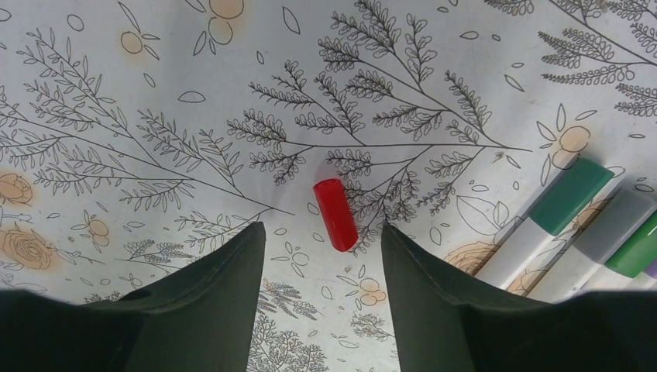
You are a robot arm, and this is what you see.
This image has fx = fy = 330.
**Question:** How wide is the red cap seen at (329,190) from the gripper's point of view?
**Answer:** 0.5 in

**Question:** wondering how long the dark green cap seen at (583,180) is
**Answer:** 1.2 in

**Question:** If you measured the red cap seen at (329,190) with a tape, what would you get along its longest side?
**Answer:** 1.3 in

